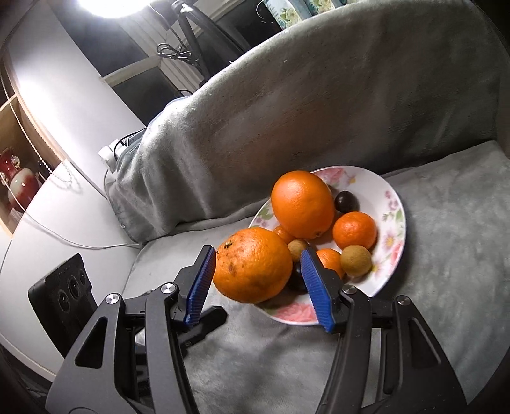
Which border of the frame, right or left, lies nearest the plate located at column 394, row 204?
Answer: Right
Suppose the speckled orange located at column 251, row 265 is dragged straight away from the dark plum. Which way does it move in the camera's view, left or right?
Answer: Left
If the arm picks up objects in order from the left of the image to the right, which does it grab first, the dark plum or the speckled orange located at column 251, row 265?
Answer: The speckled orange
